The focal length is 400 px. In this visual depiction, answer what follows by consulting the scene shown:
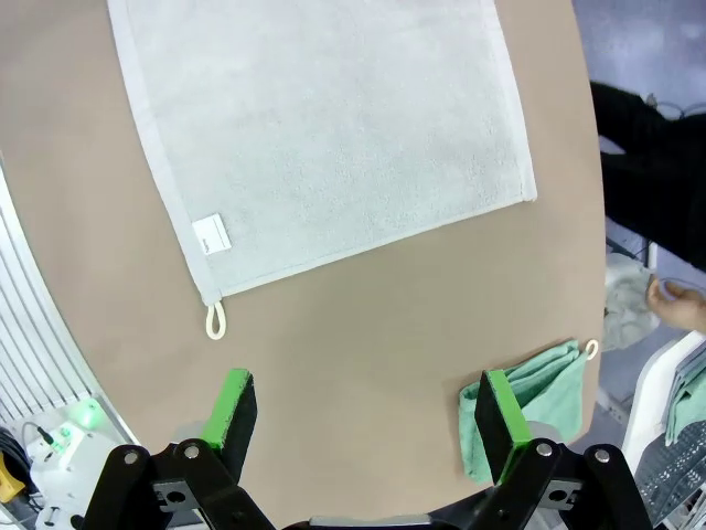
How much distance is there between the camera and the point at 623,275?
1.026m

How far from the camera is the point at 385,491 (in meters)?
0.480

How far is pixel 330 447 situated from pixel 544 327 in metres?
0.290

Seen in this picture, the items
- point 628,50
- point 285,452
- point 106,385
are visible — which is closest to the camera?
point 106,385

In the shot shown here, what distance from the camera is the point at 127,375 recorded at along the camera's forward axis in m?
0.355

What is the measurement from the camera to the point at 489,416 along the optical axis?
0.388 ft

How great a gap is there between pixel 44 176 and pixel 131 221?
0.102 metres

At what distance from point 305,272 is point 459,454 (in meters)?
0.329

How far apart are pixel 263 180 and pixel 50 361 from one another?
457 mm

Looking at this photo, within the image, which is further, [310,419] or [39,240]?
[310,419]

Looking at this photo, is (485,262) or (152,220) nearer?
(152,220)

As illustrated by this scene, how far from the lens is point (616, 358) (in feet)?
3.993

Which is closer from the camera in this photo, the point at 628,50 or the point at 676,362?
the point at 676,362

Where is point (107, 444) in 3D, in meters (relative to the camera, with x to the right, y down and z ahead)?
(-0.387, 0.267, 0.503)

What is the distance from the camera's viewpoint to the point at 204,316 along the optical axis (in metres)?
0.352

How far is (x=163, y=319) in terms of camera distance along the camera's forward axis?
34.5 centimetres

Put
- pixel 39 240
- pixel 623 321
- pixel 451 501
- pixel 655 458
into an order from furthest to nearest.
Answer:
pixel 623 321 → pixel 655 458 → pixel 451 501 → pixel 39 240

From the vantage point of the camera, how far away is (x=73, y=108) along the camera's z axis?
0.265 meters

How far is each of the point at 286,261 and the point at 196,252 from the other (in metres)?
0.080

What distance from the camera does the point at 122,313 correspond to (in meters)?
0.334

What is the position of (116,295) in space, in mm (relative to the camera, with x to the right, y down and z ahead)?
(-222, 20, 328)

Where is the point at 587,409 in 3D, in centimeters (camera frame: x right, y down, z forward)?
(36.3, 21.0, 52.6)

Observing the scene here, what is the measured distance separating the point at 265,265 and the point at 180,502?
0.892 feet
